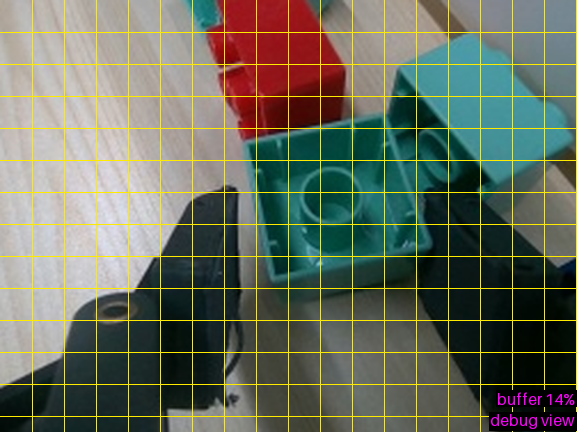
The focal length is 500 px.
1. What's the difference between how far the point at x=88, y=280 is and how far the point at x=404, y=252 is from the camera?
Just about 3.8 cm.
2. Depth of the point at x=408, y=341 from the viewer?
Looks like 11.0 cm.
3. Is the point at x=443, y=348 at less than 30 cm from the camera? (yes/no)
Yes.
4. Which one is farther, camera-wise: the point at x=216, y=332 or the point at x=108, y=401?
The point at x=216, y=332 is more distant.
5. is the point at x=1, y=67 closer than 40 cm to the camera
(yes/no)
Yes.
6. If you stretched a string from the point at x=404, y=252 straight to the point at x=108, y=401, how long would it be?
The distance is about 4.9 cm.
